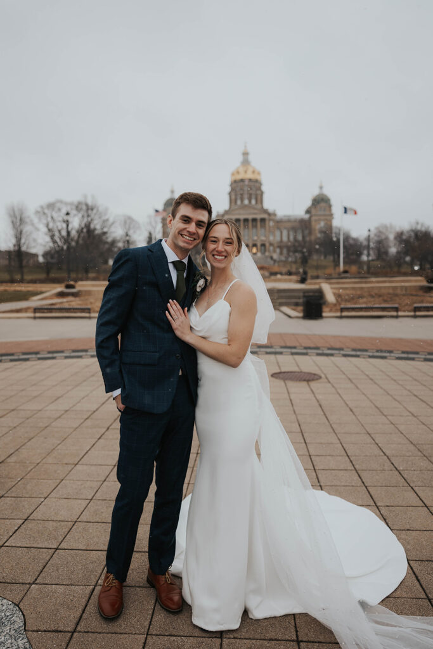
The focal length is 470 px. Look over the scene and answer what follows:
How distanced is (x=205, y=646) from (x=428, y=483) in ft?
9.16

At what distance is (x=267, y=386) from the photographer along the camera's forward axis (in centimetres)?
306

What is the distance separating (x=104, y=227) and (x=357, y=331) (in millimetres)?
61610

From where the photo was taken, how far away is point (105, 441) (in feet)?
17.9

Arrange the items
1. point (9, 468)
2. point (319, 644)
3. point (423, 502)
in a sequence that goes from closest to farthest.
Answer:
point (319, 644) < point (423, 502) < point (9, 468)

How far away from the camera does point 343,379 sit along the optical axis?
8703 mm

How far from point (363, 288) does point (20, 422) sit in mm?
31576

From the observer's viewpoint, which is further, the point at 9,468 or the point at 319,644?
the point at 9,468

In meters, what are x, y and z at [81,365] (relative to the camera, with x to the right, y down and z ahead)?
(-2.95, 0.89, 10.17)

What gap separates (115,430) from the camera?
584cm

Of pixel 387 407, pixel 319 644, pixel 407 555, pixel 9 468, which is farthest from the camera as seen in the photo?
pixel 387 407

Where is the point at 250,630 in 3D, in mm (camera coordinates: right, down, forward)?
(186, 1662, 2533)

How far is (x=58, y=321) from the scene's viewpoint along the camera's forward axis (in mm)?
21406

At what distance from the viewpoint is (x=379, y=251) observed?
7369cm

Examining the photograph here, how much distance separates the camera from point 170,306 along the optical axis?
261cm

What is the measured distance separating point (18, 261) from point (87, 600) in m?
63.8

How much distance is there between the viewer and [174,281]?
8.97 ft

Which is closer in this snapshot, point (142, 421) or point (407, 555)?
point (142, 421)

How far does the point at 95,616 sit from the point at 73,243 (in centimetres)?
6879

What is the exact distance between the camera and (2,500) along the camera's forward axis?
13.2 ft

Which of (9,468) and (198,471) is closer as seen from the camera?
(198,471)

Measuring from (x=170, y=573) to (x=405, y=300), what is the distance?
2802 centimetres

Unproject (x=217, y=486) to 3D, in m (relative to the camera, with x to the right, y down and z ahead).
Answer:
(0.01, 0.93, 2.68)
